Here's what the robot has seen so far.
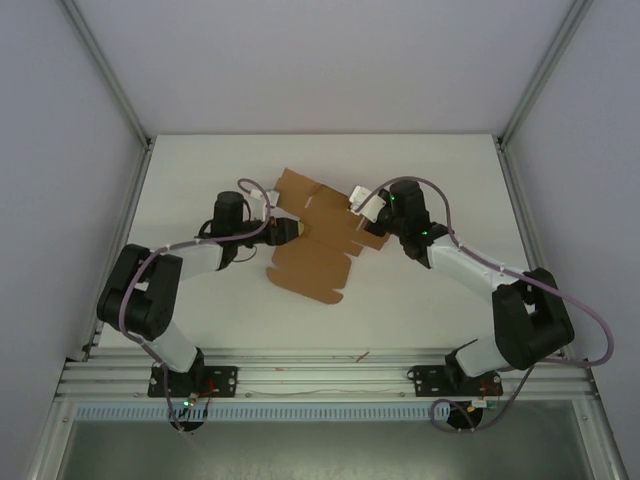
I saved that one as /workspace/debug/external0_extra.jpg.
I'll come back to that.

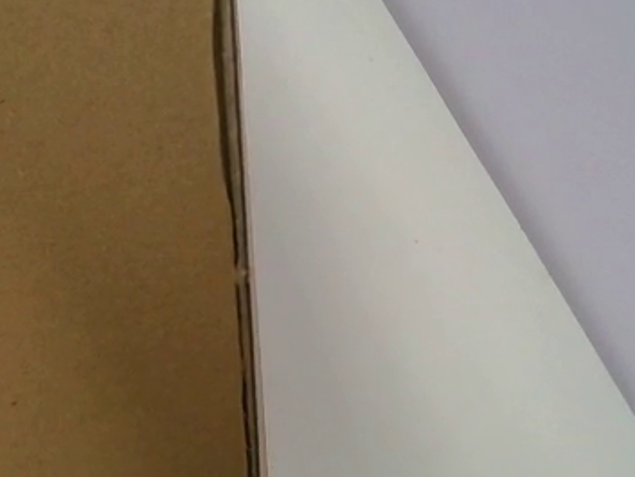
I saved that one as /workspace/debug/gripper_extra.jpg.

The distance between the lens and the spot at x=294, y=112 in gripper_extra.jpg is 39.9 cm.
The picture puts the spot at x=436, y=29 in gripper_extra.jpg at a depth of 50.3 cm.
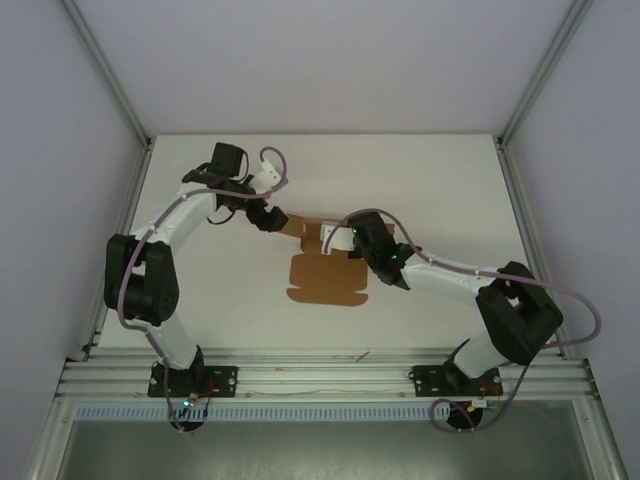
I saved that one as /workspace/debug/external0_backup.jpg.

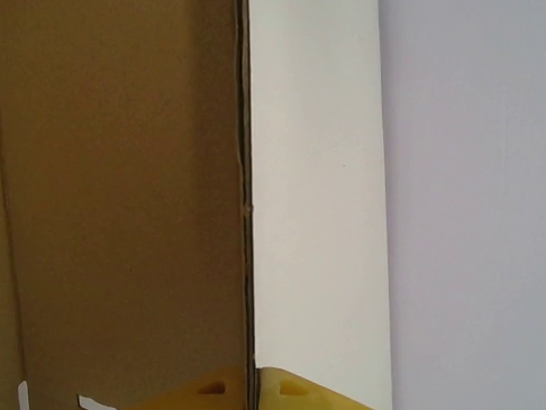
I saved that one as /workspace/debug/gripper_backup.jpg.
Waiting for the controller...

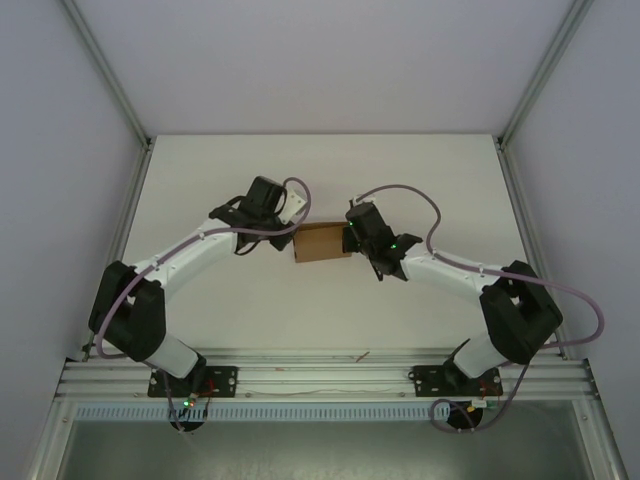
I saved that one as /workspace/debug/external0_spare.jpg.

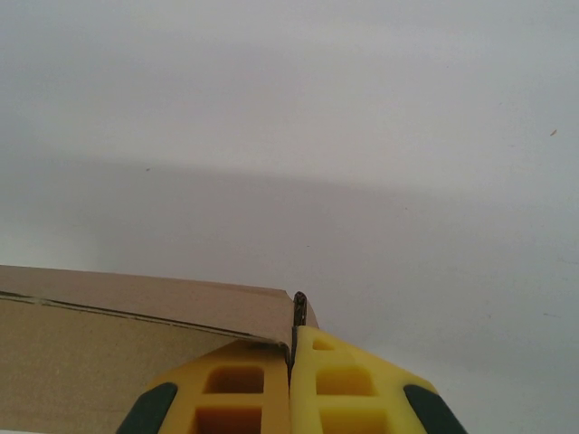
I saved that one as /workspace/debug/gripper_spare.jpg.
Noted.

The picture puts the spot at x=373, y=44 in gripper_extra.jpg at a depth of 48.2 cm.
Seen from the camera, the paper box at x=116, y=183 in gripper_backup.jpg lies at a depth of 12.7 cm.
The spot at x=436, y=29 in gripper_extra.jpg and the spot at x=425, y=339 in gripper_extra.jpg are 23.5 cm apart.
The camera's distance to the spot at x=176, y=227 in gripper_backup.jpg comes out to 11.9 cm.
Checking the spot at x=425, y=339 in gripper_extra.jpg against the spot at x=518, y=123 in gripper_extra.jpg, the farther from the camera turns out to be the spot at x=518, y=123 in gripper_extra.jpg.
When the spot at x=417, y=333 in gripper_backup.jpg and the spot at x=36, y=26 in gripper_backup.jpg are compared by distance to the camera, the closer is the spot at x=36, y=26 in gripper_backup.jpg.
